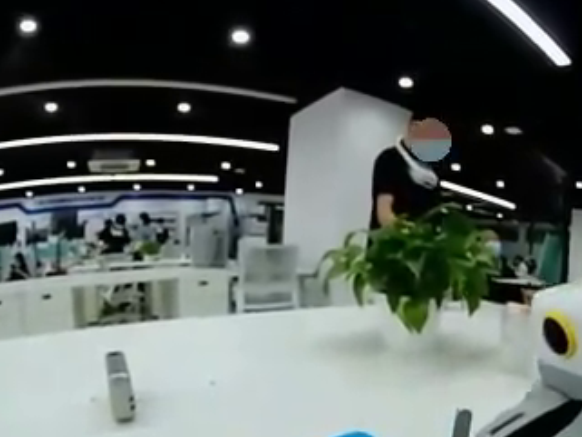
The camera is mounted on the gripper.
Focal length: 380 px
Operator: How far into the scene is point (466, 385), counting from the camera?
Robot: Around 0.57 meters.
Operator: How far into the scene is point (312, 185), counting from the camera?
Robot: Around 3.69 meters.
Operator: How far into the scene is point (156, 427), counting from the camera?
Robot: Around 0.42 meters.
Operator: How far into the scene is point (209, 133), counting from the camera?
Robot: Around 5.16 meters.
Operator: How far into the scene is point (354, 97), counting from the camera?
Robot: Around 3.49 meters.
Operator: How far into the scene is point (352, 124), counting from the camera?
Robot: Around 3.43 meters.
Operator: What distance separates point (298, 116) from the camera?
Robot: Around 4.18 meters.
